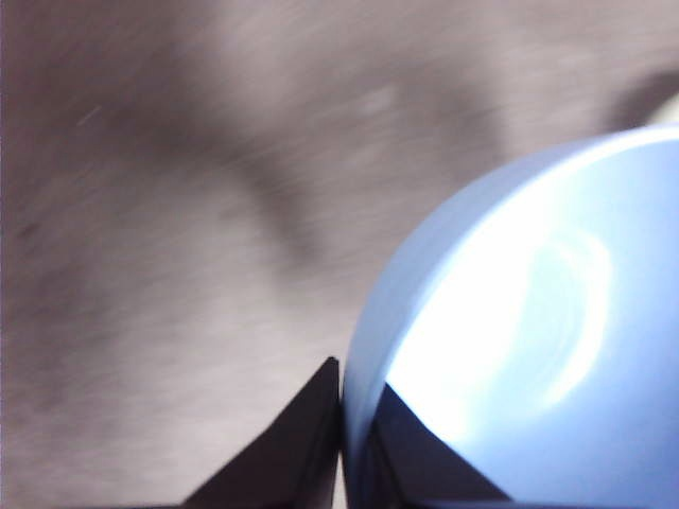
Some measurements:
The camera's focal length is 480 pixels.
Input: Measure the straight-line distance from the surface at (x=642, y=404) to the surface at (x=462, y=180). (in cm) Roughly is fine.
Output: ~13 centimetres
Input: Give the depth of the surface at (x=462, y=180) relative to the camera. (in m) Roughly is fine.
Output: 0.25 metres or so.
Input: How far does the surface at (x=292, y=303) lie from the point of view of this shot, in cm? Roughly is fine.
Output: Somewhere near 22 centimetres.
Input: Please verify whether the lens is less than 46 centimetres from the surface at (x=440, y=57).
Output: Yes.
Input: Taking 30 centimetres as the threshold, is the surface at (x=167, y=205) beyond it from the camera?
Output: No.
